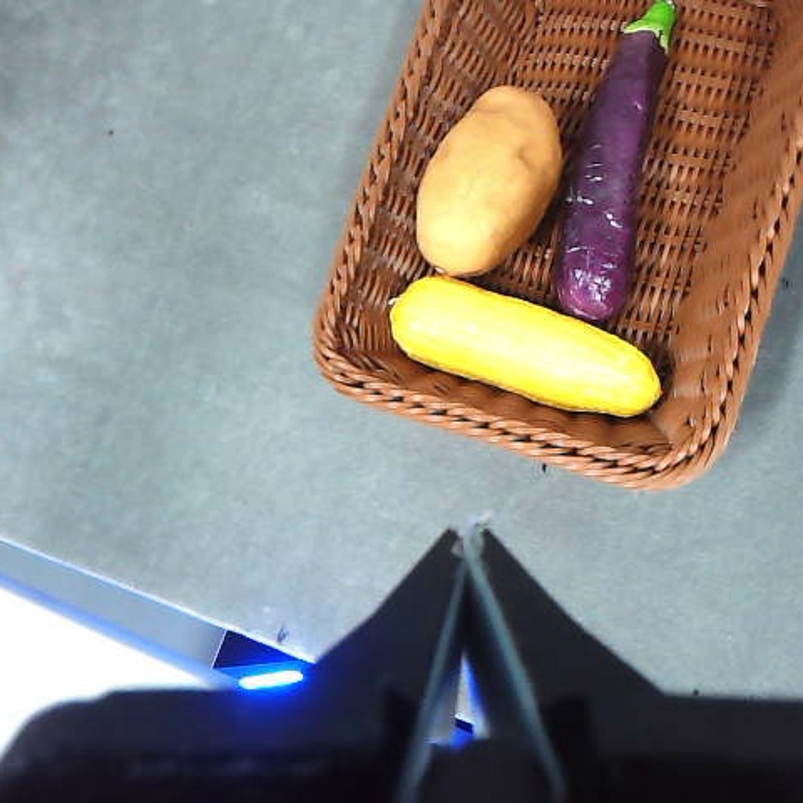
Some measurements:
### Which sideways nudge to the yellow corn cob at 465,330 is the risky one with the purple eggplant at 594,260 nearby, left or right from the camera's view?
right

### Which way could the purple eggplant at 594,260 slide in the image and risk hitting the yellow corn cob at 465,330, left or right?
left

